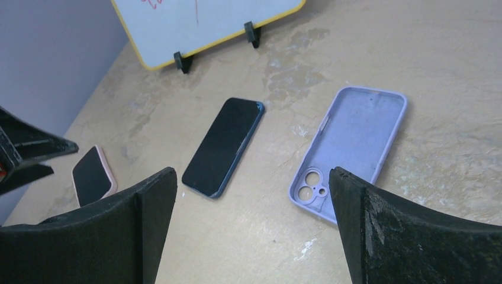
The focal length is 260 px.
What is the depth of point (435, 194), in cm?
21.9
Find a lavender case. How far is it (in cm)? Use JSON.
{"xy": [353, 139], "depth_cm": 27.2}
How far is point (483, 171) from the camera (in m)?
0.210
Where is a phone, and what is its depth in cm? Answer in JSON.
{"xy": [218, 154], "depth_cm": 34.7}
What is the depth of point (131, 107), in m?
0.534
